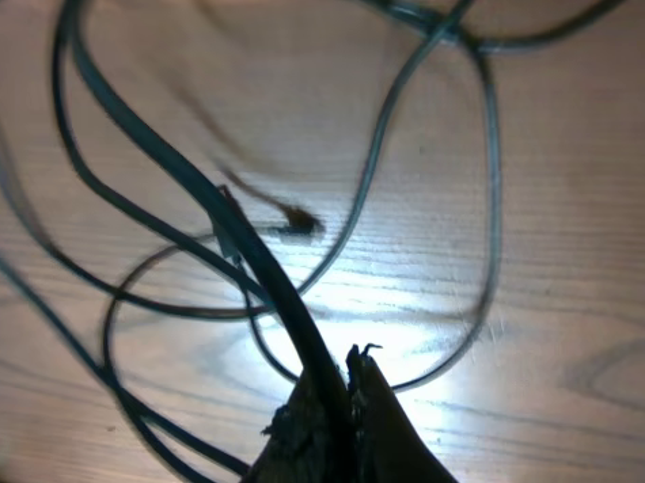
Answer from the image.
camera distance the surface at (12,134) minus the surface at (427,37) - 2 in.
the surface at (486,129) z-depth - 9 in.
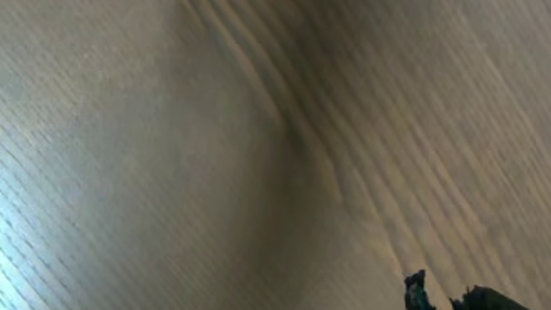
the surface at (183,116) z-depth - 12 in.
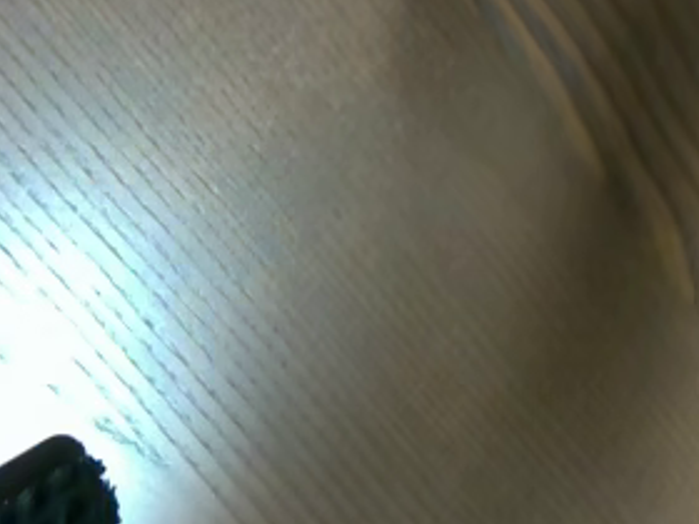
the surface at (520,116) z-depth - 11 in.
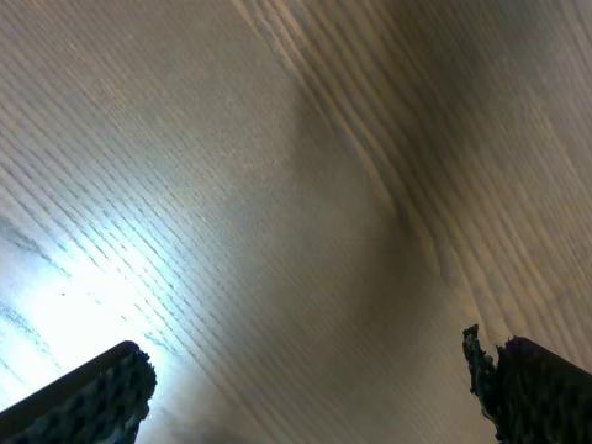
the surface at (89,310) z-depth - 11 in.
